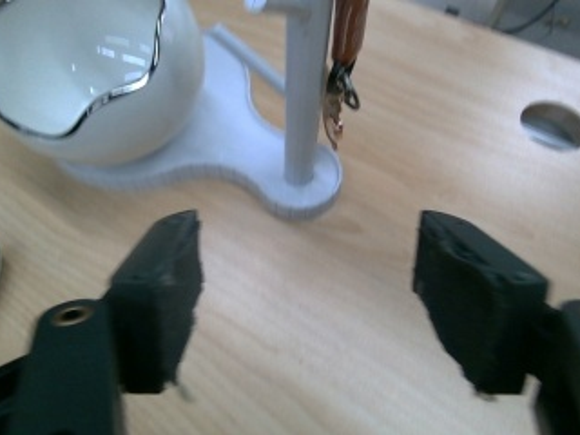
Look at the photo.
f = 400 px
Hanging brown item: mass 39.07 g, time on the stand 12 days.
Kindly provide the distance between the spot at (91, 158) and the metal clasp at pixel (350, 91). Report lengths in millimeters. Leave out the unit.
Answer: 151
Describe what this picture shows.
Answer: A gripper's two black fingers reach over a light wooden table toward a white stand that has a glossy rounded bowl beside its post and a brown keychain-like item hanging from it.
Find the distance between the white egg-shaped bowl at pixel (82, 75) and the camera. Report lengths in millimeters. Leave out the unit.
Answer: 282
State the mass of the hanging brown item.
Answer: The hanging brown item has a mass of 39.07 g.
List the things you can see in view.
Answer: In view are a white bowl with a silver rim, a pale stand with a post, a hanging brown item with metal hardware, a wooden table with a round hole, and two black gripper fingers.
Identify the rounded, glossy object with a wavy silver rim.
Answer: It is a white bowl shaped like a cracked egg.
